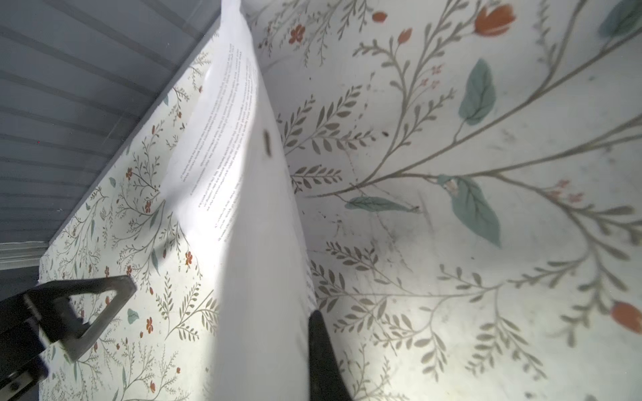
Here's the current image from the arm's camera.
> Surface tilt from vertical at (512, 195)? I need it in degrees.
90
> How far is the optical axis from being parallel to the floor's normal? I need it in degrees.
29
